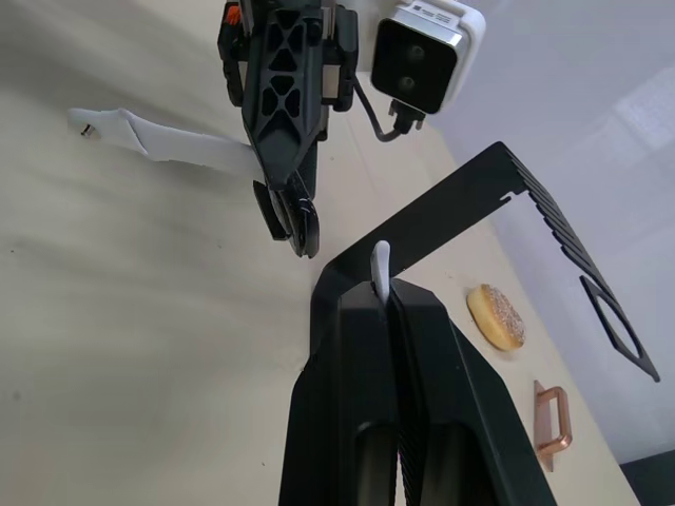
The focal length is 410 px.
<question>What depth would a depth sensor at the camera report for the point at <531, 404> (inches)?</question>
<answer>19.4 inches</answer>
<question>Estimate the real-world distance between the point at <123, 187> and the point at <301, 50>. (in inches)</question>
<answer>5.8 inches</answer>
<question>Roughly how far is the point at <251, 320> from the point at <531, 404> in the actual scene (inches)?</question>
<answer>15.7 inches</answer>
